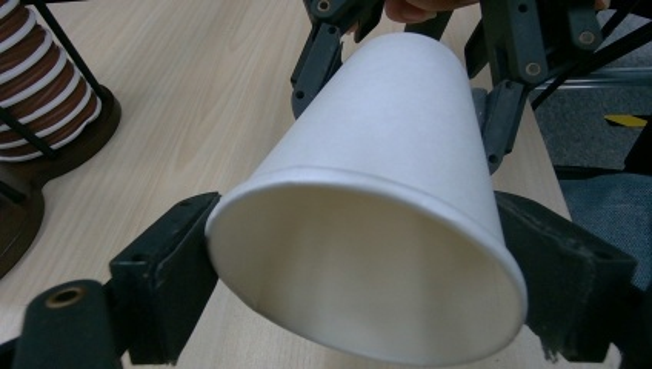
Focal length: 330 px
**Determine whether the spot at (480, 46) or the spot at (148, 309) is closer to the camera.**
I'd say the spot at (148, 309).

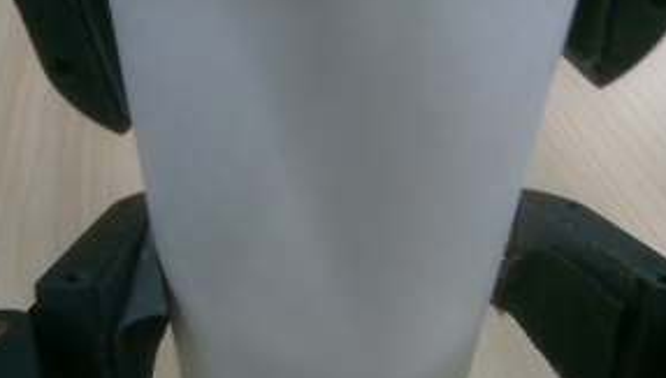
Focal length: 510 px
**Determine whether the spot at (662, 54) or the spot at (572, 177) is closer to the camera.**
I'd say the spot at (572, 177).

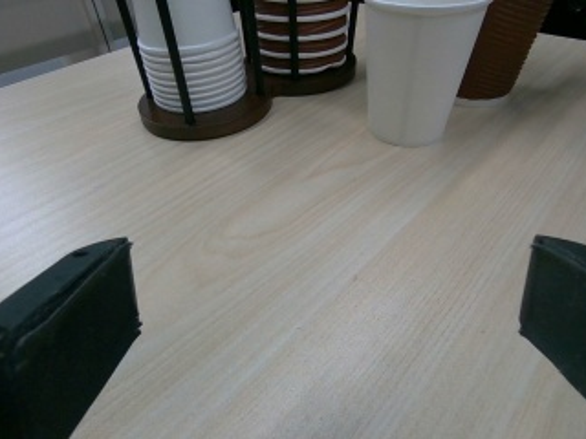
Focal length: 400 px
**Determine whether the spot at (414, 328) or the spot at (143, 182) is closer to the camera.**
I'd say the spot at (414, 328).

